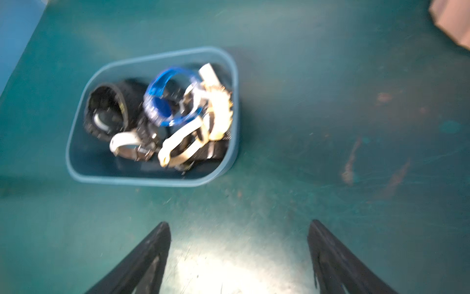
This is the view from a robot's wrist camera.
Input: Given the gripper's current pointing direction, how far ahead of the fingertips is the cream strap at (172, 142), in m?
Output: 0.125 m along the approach axis.
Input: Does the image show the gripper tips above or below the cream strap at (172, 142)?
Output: The gripper tips appear below the cream strap at (172, 142) in the image.
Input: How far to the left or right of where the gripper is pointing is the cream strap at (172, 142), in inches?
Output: 3.2 in to the left, more or less.
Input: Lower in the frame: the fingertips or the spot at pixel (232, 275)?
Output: The spot at pixel (232, 275) is lower in the frame.
